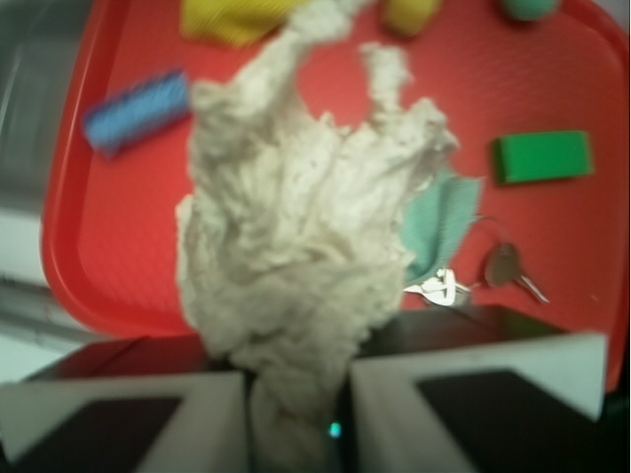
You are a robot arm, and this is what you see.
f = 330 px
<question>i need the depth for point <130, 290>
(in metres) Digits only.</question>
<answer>0.20</answer>
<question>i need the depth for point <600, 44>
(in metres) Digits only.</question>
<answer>0.20</answer>
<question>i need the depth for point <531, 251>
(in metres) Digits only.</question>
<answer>0.20</answer>
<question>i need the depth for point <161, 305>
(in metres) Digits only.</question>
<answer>0.20</answer>
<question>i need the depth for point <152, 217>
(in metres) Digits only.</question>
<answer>0.20</answer>
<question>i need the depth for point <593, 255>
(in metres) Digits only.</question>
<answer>0.20</answer>
